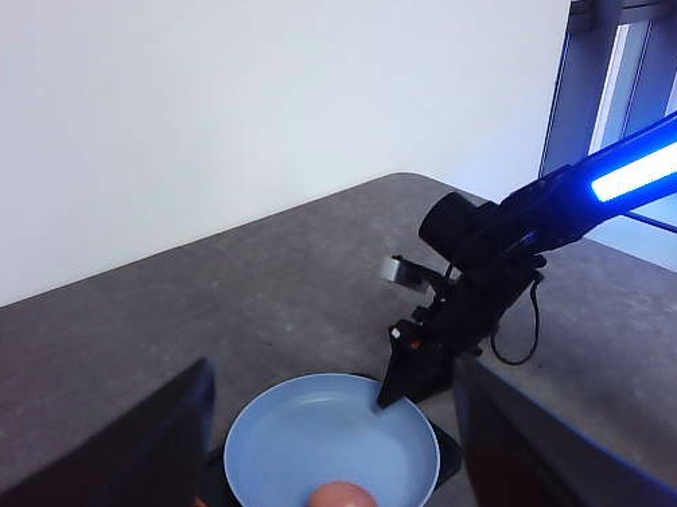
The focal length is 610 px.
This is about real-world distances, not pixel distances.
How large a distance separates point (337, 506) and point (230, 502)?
97 millimetres

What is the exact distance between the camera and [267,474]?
0.586m

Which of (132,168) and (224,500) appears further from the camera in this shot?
(132,168)

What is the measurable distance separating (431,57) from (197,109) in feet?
1.755

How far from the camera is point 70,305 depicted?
805mm

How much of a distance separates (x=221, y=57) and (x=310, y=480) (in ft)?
1.929

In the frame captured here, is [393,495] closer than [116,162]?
Yes

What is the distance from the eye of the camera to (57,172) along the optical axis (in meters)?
0.774

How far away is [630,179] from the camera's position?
45.0 centimetres

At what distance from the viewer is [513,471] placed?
0.307 feet

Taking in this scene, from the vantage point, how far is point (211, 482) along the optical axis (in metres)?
0.576

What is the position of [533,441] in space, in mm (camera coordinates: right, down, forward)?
(28, 27, 90)

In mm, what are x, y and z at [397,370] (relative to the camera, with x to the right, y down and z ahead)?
(60, 118, 625)

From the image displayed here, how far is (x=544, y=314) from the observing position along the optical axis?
0.856 m

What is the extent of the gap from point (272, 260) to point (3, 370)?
38.3cm

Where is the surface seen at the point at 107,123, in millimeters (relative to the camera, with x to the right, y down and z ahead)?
(-300, -170, 792)

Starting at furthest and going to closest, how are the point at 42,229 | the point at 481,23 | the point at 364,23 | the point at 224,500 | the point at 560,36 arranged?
1. the point at 560,36
2. the point at 481,23
3. the point at 364,23
4. the point at 42,229
5. the point at 224,500

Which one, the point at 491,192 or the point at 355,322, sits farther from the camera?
the point at 491,192

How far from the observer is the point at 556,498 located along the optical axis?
80 millimetres

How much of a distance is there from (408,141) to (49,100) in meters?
0.725

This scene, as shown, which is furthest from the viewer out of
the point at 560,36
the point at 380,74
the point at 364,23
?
the point at 560,36

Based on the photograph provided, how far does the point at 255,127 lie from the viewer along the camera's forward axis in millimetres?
964

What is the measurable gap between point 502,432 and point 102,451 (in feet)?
0.194
